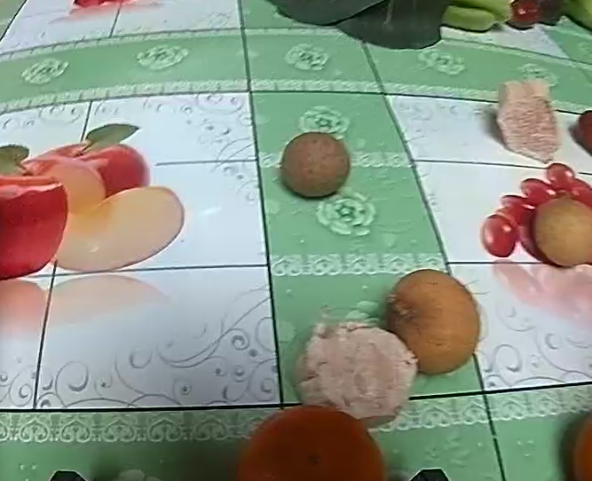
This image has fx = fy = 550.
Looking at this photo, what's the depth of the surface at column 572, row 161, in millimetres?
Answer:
about 220 mm
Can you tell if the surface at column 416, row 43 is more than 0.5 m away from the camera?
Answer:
no
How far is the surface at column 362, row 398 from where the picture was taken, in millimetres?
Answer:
about 126 mm
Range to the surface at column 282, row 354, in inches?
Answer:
about 5.8 in
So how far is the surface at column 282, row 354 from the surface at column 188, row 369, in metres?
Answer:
about 0.026 m
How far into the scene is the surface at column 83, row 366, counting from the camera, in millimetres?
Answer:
about 141 mm
